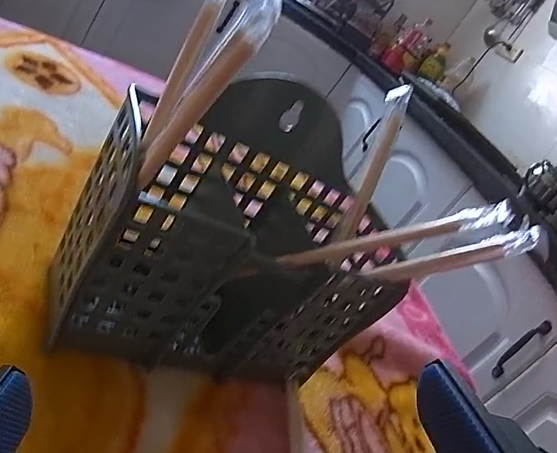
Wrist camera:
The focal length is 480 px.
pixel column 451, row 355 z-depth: 520 mm.
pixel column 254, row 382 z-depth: 294 mm.
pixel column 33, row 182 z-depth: 301 mm.
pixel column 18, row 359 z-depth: 198 mm.
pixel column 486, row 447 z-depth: 80 mm.
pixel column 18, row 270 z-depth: 238 mm.
